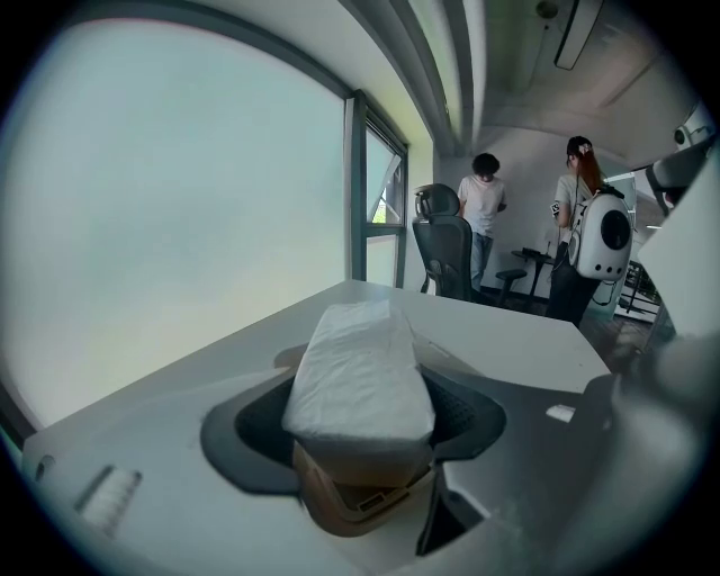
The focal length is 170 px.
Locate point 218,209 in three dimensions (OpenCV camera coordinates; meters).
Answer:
(-0.442, -0.237, 0.416)

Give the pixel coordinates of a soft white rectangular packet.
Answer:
[360,378]

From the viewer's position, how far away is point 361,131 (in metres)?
0.807

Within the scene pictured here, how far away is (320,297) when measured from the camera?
15.99 inches

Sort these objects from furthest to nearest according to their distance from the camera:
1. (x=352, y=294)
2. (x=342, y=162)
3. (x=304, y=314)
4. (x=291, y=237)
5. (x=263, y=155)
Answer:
1. (x=342, y=162)
2. (x=291, y=237)
3. (x=263, y=155)
4. (x=352, y=294)
5. (x=304, y=314)

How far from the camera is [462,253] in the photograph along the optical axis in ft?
2.368

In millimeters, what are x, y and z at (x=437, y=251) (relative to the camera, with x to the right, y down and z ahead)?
(468, -204, 966)

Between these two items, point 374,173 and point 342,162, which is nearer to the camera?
point 342,162

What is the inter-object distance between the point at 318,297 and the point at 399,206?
1632 mm

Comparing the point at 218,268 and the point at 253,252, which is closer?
the point at 218,268

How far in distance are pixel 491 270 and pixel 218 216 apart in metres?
2.943

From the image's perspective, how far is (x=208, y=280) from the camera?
430mm

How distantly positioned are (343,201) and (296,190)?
36.0 centimetres

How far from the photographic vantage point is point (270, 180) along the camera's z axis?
1.797 ft

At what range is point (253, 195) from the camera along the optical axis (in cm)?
50.6

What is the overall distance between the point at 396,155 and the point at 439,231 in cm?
120.5

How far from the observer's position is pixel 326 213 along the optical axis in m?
0.854

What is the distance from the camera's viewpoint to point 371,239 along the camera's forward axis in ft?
4.397
